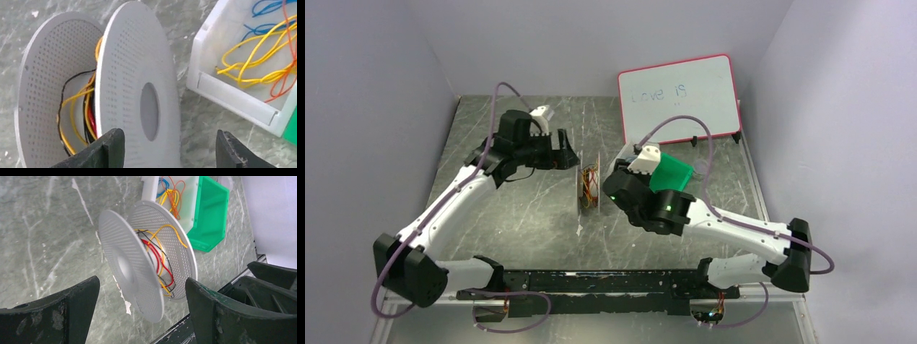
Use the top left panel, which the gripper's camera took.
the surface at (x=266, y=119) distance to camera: 31.8 centimeters
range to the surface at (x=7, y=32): 54.5 centimeters
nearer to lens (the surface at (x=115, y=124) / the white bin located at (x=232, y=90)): the surface at (x=115, y=124)
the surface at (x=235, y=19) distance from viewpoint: 37.1 centimeters
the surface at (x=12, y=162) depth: 46.1 centimeters
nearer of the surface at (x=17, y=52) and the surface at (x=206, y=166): the surface at (x=206, y=166)
